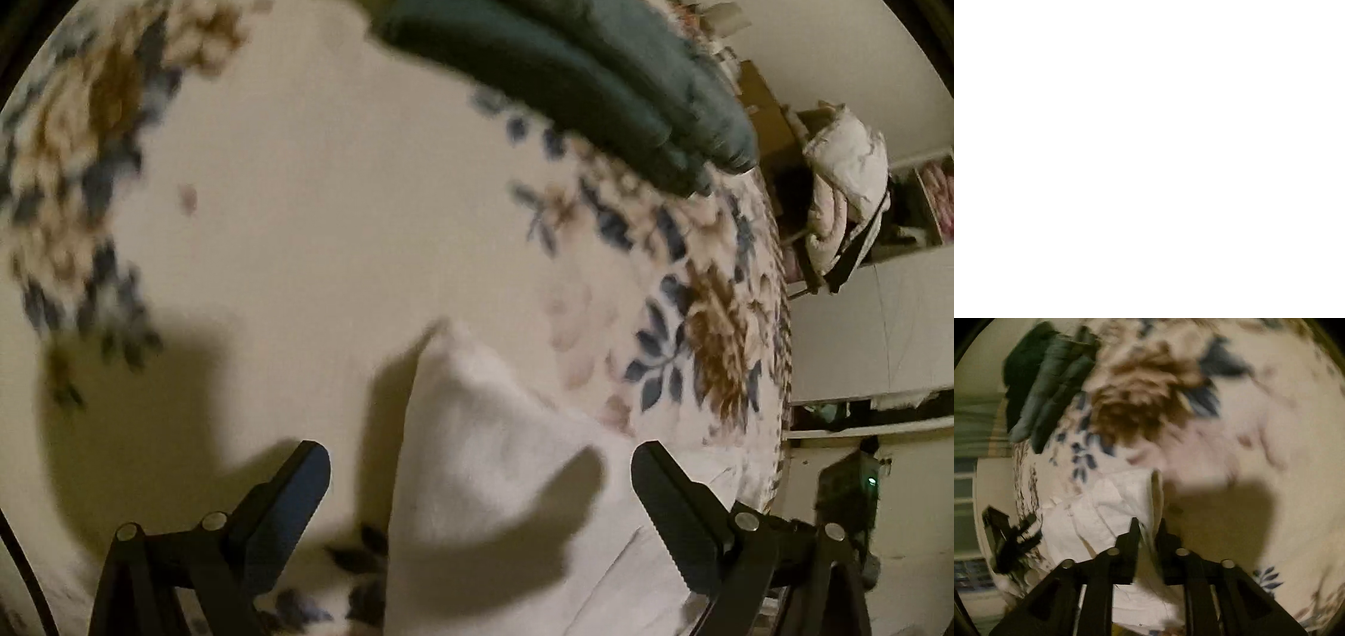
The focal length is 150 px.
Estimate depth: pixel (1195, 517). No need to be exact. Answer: About 11 cm.
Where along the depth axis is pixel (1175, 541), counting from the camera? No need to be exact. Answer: About 9 cm.
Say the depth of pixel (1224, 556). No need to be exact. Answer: About 10 cm.
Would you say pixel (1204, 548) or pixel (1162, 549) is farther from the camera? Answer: Pixel (1204, 548).
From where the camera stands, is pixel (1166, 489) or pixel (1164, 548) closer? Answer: Pixel (1164, 548).
